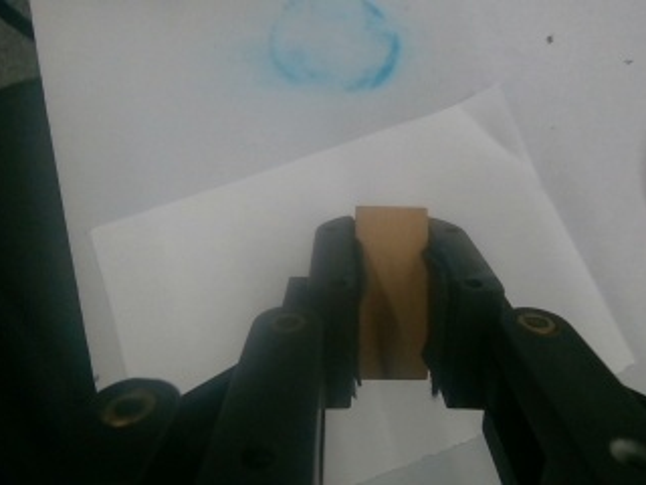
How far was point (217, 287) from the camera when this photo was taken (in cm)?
14.3

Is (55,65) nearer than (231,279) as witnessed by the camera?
No

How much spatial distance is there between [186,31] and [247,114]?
0.137 feet

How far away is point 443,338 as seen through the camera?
0.260 ft

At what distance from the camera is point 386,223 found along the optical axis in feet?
0.314

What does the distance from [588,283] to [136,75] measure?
0.173 m

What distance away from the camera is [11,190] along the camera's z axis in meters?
0.156

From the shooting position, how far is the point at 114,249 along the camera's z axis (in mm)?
147

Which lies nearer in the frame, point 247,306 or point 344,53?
point 247,306

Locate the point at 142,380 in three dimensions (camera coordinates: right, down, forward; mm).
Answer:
(-26, 20, 66)

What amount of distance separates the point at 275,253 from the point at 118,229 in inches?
2.07

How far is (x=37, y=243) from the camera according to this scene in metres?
0.151

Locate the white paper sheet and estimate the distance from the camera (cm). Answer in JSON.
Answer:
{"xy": [227, 273], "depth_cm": 14.4}

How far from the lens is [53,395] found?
0.459ft

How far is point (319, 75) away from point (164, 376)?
4.52 inches

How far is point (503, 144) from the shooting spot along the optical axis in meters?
0.152

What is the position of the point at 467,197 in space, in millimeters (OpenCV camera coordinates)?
(50, -16, 148)
